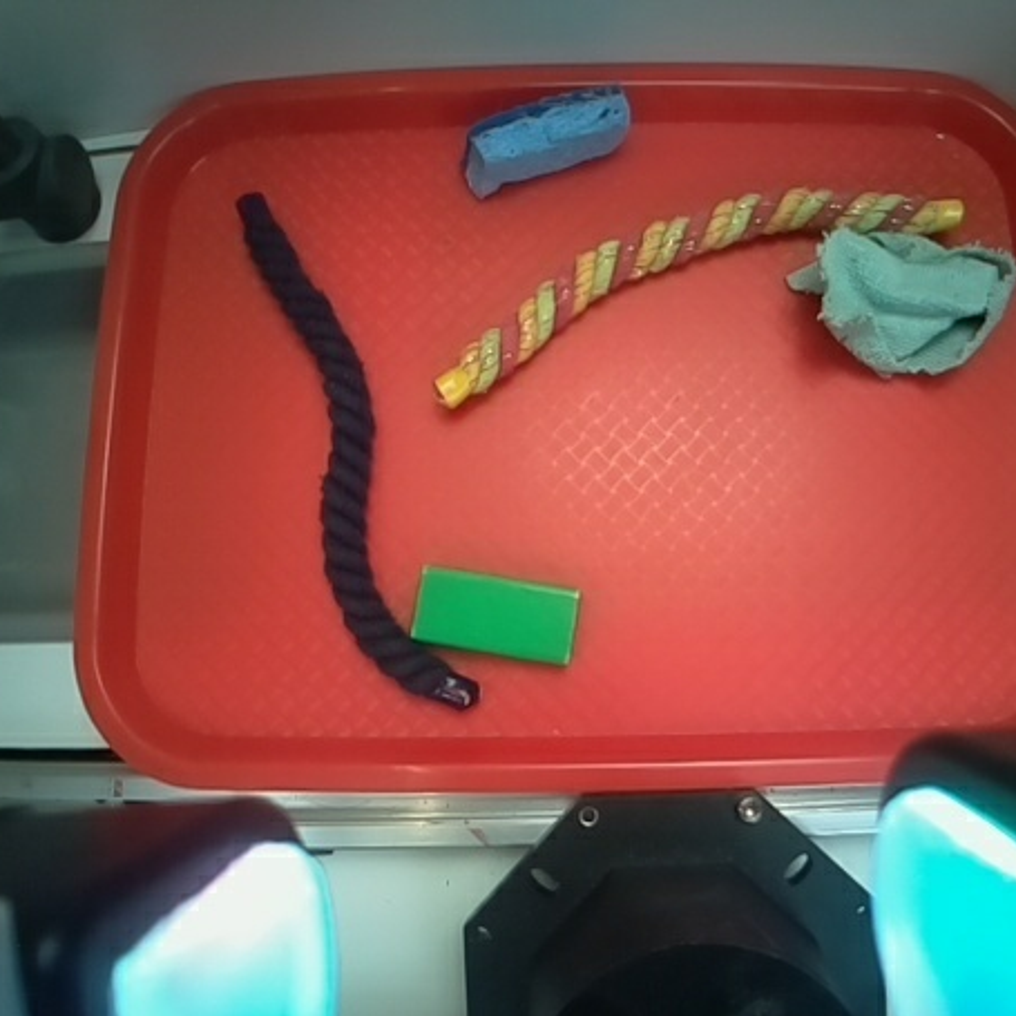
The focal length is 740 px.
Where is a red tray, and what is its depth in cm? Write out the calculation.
Location: (604, 715)
Edge pixels: (598, 65), (598, 791)
Size in pixels = 791 - 65 = 726 px
Real size ≈ 30.3 cm
Depth = focal length * real size / size in pixels = 740 * 30.3 / 726 = 30.9 cm
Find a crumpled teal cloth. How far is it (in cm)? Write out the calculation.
Location: (903, 302)
Edge pixels: (792, 285), (996, 323)
Size in pixels = sqrt((996 - 792)^2 + (323 - 285)^2) = 208 px
Real size ≈ 8.3 cm
Depth = focal length * real size / size in pixels = 740 * 8.3 / 208 = 29.5 cm
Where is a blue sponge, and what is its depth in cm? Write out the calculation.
Location: (545, 139)
Edge pixels: (465, 164), (630, 108)
Size in pixels = sqrt((630 - 465)^2 + (164 - 108)^2) = 174 px
Real size ≈ 7.3 cm
Depth = focal length * real size / size in pixels = 740 * 7.3 / 174 = 31.0 cm
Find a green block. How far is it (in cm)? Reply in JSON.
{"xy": [494, 615], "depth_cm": 28.4}
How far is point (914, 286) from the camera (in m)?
0.288
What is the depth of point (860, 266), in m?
0.284
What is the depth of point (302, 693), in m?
0.290
